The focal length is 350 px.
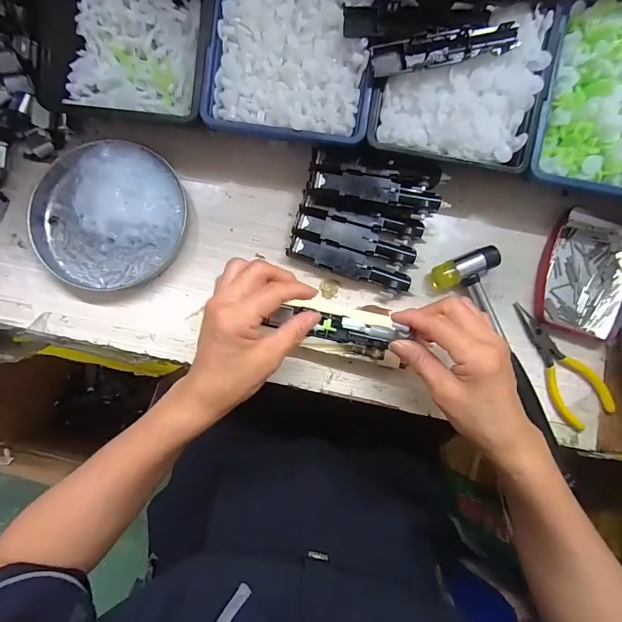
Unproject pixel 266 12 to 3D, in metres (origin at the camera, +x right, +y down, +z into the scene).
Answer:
(-0.038, -0.253, 0.295)

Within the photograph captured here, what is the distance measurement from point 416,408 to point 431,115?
0.864 ft

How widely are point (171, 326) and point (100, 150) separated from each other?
0.183m

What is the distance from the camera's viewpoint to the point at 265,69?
0.304m

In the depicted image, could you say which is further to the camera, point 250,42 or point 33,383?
point 33,383

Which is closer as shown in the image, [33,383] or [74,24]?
[74,24]

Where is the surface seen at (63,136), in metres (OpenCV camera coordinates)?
(-0.247, -0.174, 0.347)

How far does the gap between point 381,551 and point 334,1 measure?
0.448 meters

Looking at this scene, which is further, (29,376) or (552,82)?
(29,376)

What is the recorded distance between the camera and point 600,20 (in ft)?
0.961

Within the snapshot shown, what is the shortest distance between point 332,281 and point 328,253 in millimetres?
30

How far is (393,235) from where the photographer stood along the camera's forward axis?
33.8 cm

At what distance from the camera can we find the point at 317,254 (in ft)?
1.074

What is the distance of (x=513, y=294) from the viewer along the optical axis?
0.343 meters

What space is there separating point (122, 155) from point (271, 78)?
0.159m

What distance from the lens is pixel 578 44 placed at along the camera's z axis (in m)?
0.298

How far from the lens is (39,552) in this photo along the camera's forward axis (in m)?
0.247

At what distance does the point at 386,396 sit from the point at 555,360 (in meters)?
0.168

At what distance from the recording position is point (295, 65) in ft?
0.984

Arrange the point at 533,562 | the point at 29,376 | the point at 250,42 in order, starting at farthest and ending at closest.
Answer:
the point at 29,376 → the point at 250,42 → the point at 533,562

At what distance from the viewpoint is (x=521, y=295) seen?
0.341 meters

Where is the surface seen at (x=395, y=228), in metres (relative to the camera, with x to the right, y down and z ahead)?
(0.081, -0.079, 0.332)

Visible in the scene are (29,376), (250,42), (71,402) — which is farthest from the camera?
(71,402)
